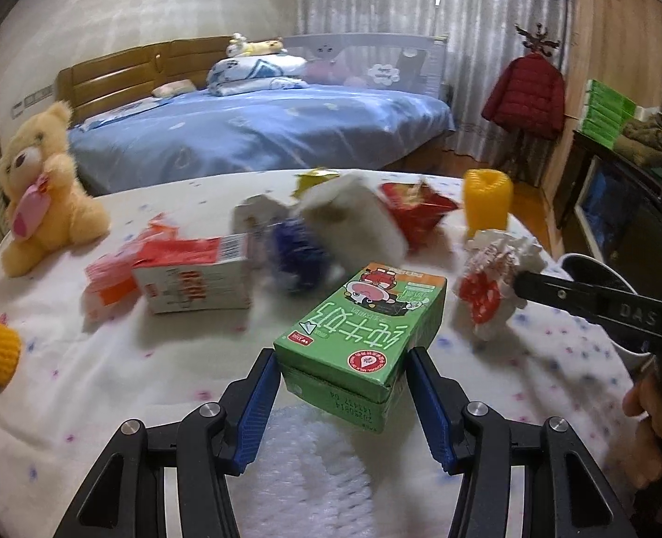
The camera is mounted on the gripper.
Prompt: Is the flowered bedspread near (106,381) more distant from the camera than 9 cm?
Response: yes

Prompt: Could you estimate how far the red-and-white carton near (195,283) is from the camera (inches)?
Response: 7.2

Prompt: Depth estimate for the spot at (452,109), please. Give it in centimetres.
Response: 204.4

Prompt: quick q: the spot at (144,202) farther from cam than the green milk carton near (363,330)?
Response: yes

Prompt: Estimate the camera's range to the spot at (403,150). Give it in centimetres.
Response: 104.5

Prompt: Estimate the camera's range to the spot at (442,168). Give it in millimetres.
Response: 1865

